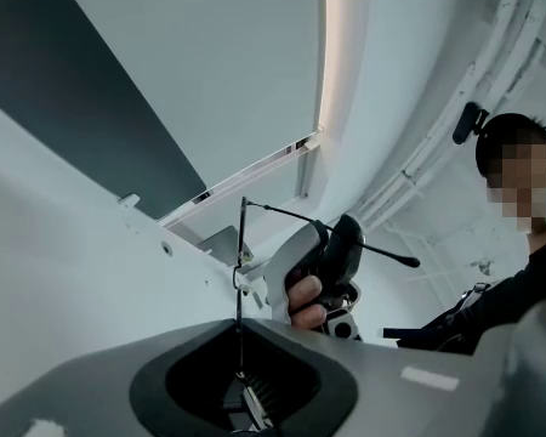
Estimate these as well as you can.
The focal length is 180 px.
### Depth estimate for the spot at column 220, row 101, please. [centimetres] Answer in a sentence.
Seen from the camera, the spot at column 220, row 101 lies at a depth of 54.6 centimetres.

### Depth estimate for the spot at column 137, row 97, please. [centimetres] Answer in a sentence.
Seen from the camera, the spot at column 137, row 97 lies at a depth of 27.7 centimetres.

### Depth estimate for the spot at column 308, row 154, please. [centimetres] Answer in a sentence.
Seen from the camera, the spot at column 308, row 154 lies at a depth of 105.9 centimetres.

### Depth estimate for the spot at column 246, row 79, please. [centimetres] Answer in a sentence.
Seen from the camera, the spot at column 246, row 79 lies at a depth of 53.8 centimetres.

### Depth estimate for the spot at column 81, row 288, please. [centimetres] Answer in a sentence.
Seen from the camera, the spot at column 81, row 288 lies at a depth of 19.0 centimetres.

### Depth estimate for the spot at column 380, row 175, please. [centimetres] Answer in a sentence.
Seen from the camera, the spot at column 380, row 175 lies at a depth of 151.7 centimetres.

